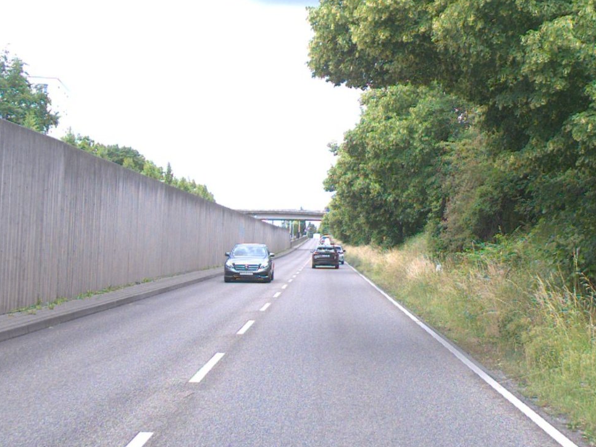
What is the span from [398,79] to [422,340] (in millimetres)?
4060

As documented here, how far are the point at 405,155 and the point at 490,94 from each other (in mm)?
17450

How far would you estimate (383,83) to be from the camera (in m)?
16.3

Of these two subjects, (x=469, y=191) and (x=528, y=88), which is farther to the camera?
(x=469, y=191)

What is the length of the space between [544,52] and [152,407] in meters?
6.48

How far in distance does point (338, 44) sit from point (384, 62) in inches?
58.6

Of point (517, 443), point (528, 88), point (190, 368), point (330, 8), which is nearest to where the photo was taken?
point (517, 443)

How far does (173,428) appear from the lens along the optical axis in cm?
832

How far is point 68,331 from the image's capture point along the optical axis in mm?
17253

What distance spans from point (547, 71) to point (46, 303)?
1182 cm

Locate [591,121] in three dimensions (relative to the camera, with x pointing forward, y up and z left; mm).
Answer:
(12353, 1214, -3682)

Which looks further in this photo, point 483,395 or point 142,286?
point 142,286

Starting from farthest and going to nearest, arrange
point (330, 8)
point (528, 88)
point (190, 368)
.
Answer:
point (330, 8), point (528, 88), point (190, 368)

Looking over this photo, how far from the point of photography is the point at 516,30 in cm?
1318

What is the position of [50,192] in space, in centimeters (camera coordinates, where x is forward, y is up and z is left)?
(2061, 58, 501)

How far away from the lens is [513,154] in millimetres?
13922

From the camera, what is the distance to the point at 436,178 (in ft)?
111

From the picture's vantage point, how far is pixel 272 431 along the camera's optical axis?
8.31 m

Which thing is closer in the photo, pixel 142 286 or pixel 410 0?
pixel 410 0

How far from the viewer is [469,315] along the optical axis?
66.1ft

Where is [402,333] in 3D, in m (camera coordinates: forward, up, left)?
(17.47, -1.85, -1.85)

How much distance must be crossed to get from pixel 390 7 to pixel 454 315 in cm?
830

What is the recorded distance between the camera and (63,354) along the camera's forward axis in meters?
13.9
